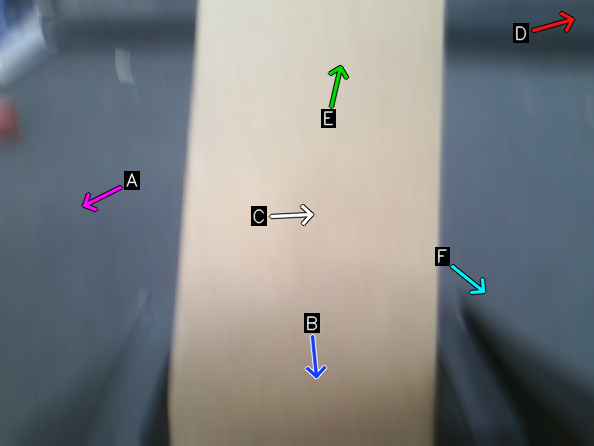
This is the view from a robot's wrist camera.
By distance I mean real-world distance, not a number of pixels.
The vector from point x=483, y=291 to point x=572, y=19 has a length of 66.7 cm.
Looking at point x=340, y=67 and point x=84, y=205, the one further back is point x=84, y=205.
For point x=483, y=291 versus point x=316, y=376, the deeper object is point x=483, y=291.
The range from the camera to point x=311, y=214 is 8.6 cm.
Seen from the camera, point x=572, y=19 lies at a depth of 88.4 cm.
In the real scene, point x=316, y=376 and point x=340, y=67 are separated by 5.9 cm, point to point.
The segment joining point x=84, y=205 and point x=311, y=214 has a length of 65.2 cm.
